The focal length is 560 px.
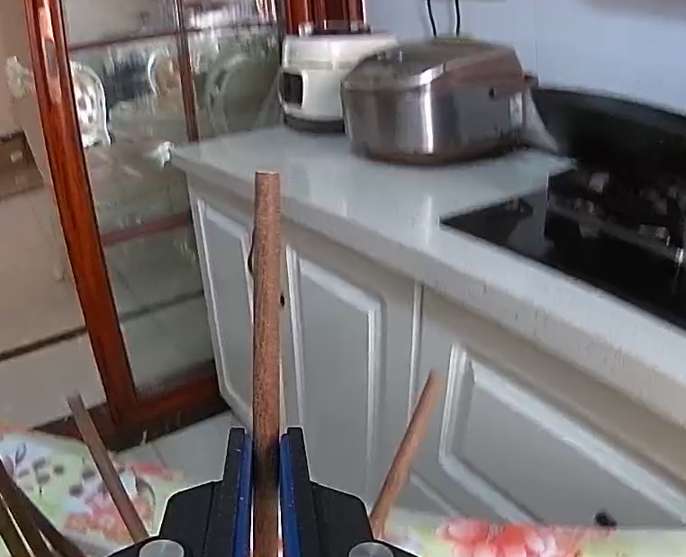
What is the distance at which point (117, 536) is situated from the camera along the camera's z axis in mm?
368

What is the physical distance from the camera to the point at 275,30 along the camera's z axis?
4.824 feet

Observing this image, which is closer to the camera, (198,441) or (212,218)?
(212,218)

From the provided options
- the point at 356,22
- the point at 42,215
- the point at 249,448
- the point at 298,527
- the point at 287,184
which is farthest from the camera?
the point at 42,215

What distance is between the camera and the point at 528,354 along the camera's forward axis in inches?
21.70

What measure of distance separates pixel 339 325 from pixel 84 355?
1.44m

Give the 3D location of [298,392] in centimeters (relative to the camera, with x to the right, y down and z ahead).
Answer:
(-8.5, 22.3, 107.1)

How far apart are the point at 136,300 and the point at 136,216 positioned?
242 millimetres

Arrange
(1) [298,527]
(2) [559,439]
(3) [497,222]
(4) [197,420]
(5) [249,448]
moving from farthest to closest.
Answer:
1. (4) [197,420]
2. (3) [497,222]
3. (2) [559,439]
4. (5) [249,448]
5. (1) [298,527]

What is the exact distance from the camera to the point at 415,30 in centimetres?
129.8

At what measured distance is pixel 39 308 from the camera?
2275mm

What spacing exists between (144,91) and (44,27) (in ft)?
1.05

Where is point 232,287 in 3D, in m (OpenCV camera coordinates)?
(-0.240, 0.019, 1.202)

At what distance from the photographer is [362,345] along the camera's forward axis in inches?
32.75

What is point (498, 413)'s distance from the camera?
2.036ft

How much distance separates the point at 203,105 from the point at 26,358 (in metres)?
1.26

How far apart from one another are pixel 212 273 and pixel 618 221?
913 mm

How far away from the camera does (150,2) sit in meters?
1.22

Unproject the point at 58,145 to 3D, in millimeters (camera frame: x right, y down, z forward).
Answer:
(-657, -325, 1158)

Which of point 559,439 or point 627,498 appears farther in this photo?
point 559,439

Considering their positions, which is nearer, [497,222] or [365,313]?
[497,222]

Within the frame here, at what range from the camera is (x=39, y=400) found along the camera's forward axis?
1670mm

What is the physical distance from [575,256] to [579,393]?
0.534 feet
